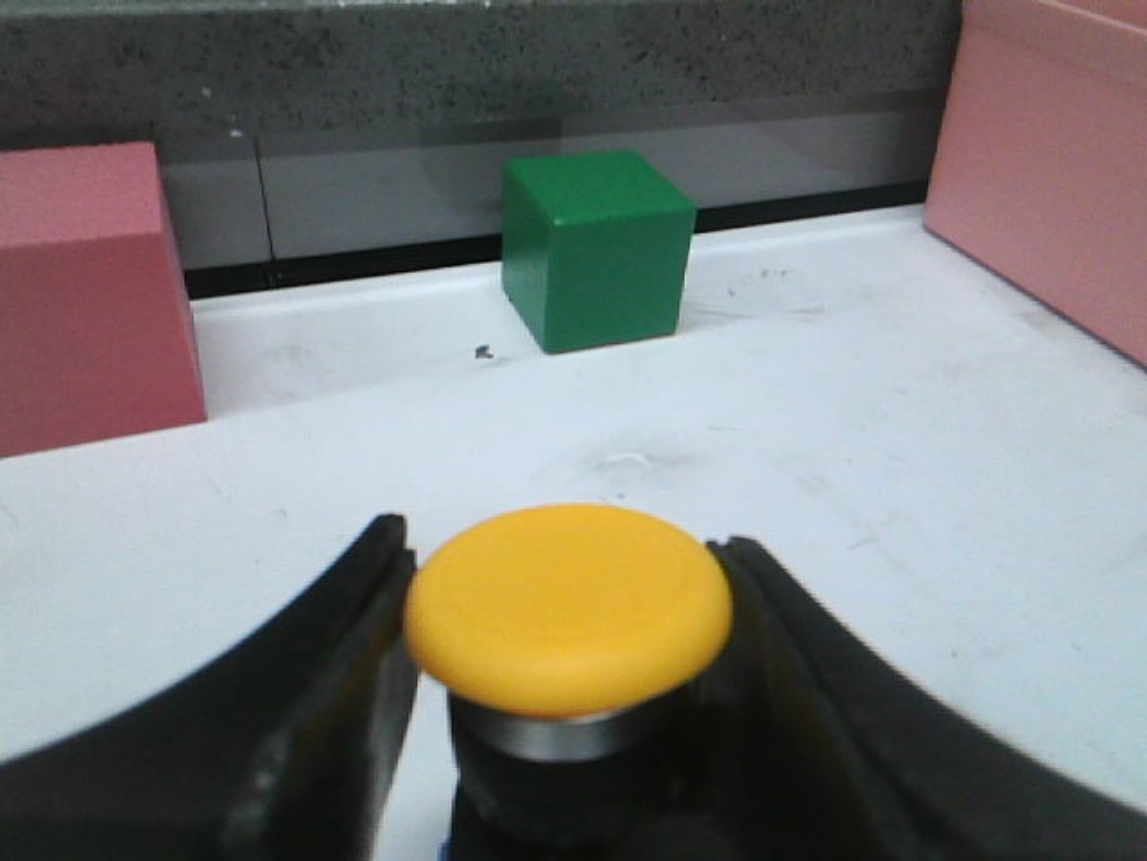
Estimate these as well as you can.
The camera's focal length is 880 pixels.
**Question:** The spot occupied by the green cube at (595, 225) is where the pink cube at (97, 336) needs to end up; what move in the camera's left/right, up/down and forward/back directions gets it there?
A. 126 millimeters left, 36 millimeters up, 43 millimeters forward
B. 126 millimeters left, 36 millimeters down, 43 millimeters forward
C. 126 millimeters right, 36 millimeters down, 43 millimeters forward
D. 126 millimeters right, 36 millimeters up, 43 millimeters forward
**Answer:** D

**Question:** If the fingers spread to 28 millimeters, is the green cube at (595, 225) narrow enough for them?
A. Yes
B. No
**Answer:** B

